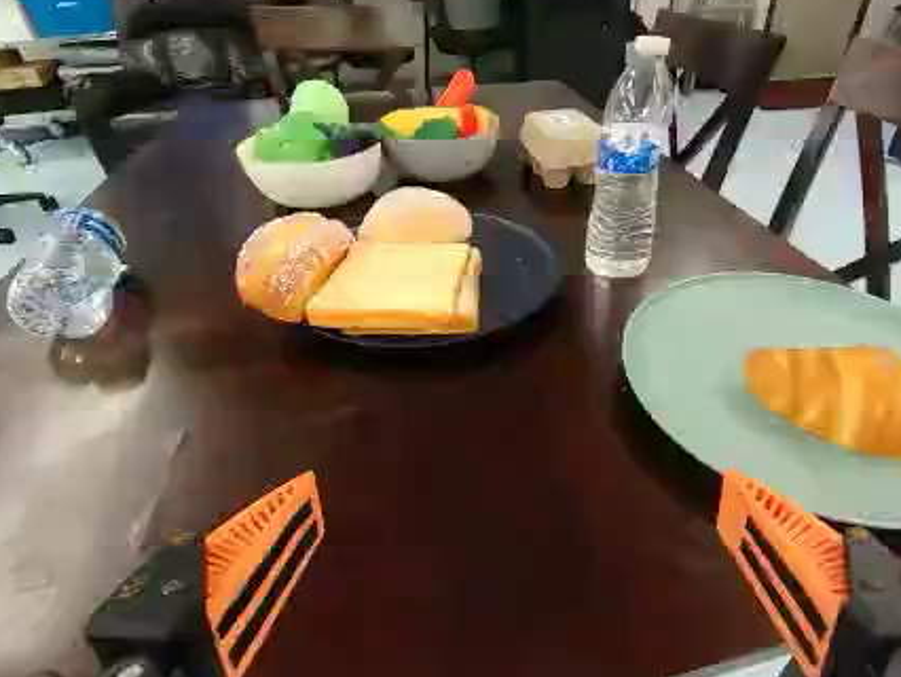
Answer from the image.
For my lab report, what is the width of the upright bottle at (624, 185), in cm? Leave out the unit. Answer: 5.2
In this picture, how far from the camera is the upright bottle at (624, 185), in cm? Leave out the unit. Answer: 42.2
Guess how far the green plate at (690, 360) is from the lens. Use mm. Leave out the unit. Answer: 370
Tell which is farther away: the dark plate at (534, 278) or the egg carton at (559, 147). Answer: egg carton
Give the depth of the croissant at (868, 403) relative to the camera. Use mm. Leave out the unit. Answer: 298
